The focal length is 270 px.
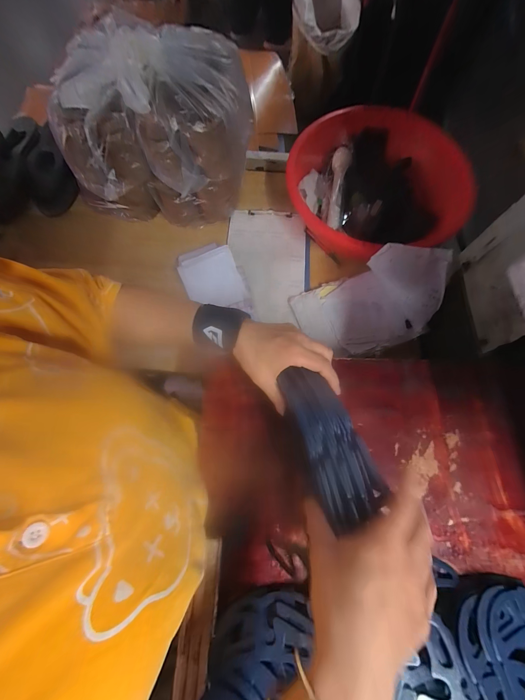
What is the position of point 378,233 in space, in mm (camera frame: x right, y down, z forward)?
(286, -288, 672)

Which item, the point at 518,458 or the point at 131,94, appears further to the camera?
the point at 131,94

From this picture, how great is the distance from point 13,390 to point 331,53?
227.4cm

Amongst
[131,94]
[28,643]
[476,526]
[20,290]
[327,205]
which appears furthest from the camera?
[327,205]

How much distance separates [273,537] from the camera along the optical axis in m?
0.324

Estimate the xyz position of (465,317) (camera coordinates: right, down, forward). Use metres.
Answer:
(0.423, -0.067, 0.570)

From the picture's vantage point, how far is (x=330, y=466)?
249mm

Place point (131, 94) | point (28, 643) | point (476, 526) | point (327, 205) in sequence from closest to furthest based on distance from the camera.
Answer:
point (28, 643) < point (476, 526) < point (131, 94) < point (327, 205)

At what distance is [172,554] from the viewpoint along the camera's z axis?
21.3 centimetres

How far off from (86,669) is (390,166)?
0.919 metres

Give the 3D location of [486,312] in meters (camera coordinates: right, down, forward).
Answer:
(0.349, -0.058, 0.424)

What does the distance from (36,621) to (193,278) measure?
56.2 cm

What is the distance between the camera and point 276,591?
0.298m

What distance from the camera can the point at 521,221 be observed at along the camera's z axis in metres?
0.370

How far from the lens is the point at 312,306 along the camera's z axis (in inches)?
25.47

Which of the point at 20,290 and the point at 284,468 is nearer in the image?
the point at 20,290

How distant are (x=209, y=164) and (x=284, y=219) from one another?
0.764 ft

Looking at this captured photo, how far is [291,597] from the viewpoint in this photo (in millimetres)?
293

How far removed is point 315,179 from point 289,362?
0.618m

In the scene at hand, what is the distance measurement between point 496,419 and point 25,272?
572mm

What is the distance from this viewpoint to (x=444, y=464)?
0.351 m

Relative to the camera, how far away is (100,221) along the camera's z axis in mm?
727
